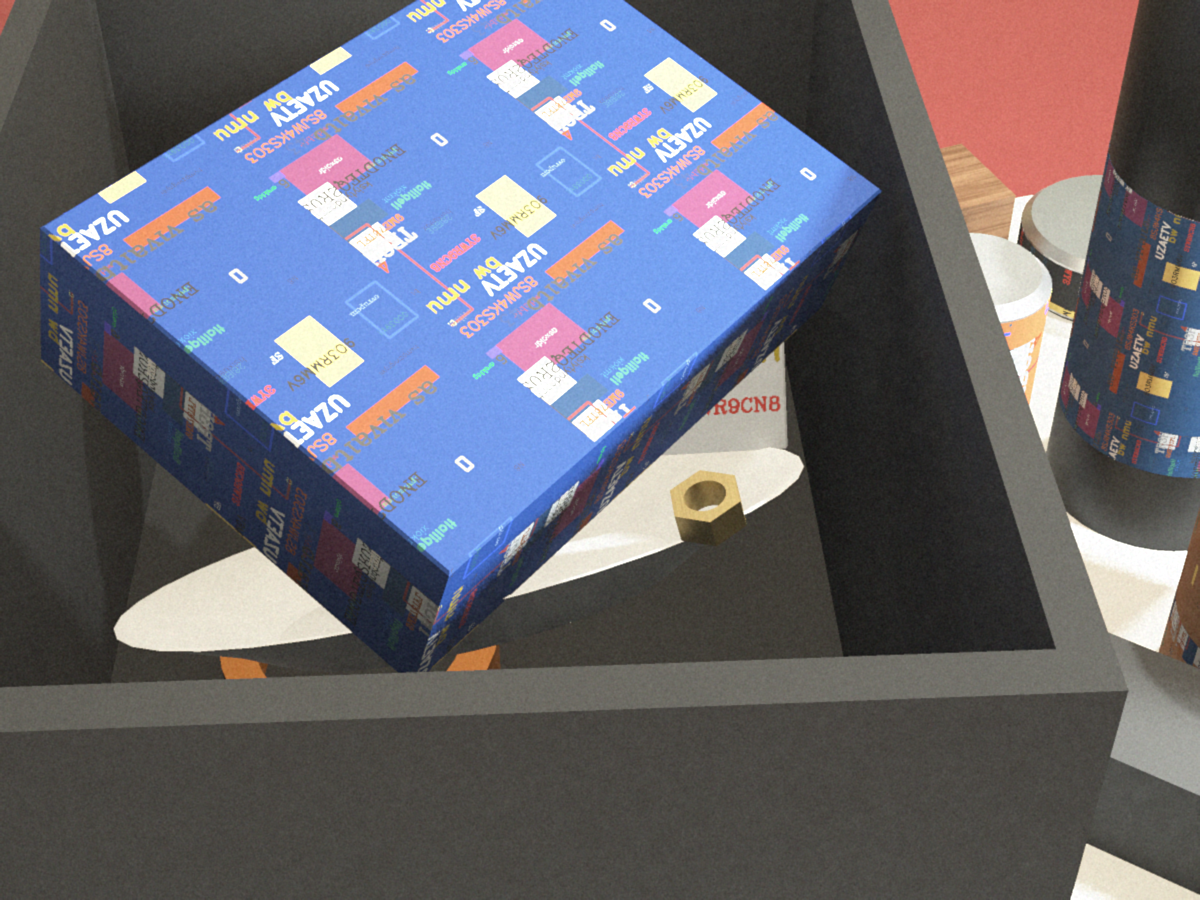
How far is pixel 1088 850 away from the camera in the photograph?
2.058 ft

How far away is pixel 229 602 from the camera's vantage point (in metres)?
0.647

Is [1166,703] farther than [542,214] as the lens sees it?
Yes

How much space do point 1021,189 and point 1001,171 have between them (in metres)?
0.048

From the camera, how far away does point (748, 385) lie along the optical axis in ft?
2.126

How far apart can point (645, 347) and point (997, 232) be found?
0.407 m

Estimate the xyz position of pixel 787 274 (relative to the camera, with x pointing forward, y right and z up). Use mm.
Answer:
(525, 54, 50)

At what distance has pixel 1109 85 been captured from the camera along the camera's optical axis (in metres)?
2.637

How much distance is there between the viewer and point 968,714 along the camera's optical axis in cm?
39.4

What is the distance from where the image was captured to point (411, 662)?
47.7 cm

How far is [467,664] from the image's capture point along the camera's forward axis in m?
0.657

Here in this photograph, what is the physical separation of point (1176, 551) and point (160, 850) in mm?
467

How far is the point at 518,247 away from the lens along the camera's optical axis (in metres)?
0.505

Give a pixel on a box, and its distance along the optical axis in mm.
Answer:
(445, 296), 489 mm

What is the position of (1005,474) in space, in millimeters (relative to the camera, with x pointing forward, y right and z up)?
(443, 98, -6)

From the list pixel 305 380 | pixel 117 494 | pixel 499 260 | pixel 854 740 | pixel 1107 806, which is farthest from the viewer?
pixel 117 494

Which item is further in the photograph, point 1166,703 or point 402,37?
point 1166,703

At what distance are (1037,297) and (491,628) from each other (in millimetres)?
241
